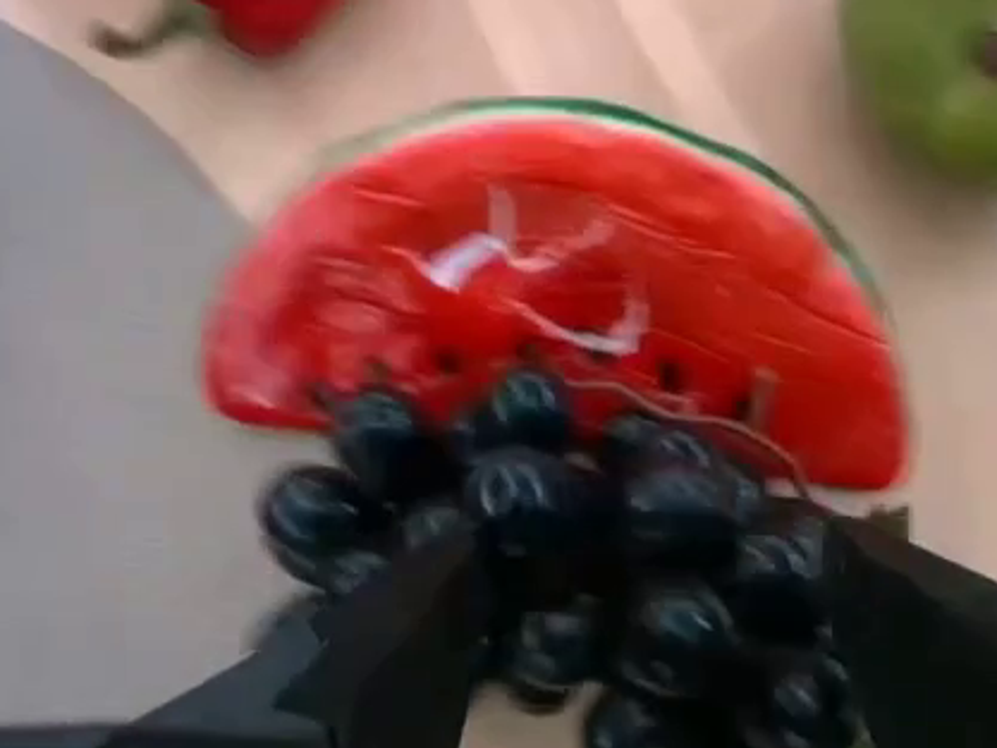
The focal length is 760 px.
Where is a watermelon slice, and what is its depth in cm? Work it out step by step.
Position in the image: (539, 228)
Edge pixels: (255, 244), (882, 312)
Apparent size = √((882 − 255)² + (312 − 244)²) = 631 px
Real size ≈ 12.7 cm
Depth = focal length × real size ÷ apparent size = 760 × 12.7 ÷ 631 = 15.3 cm
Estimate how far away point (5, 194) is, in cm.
18.6
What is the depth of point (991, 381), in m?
0.180
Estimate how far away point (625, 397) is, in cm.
15.8
